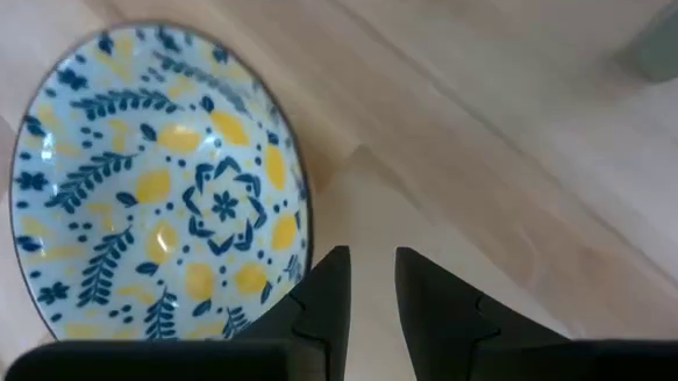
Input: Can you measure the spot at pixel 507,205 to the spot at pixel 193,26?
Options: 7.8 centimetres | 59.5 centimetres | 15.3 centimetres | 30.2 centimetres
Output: 15.3 centimetres
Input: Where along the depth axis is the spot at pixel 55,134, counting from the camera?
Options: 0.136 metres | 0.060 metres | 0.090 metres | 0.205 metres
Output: 0.136 metres
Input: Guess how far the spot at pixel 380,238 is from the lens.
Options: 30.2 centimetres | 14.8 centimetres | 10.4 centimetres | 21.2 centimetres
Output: 14.8 centimetres
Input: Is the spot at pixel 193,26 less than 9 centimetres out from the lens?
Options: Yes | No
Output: No
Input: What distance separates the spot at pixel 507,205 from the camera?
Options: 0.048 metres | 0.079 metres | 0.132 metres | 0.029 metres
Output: 0.132 metres
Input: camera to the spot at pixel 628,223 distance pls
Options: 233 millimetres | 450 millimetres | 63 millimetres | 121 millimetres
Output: 121 millimetres
